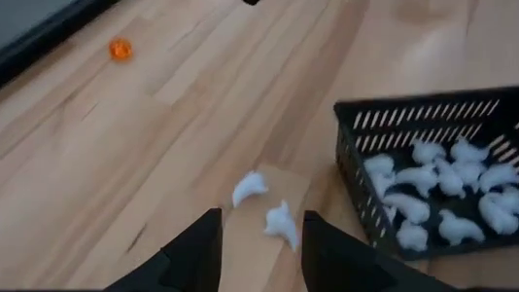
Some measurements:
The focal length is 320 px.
Input: Along the approach vector, what's the offset from the TCP to the white-filled tray located at (428,171)? Tell me briefly.
Output: 13.0 centimetres forward.
Input: The white-filled tray located at (428,171), relative to the gripper: left side or right side? Tell me briefly.
Output: Easy: right.
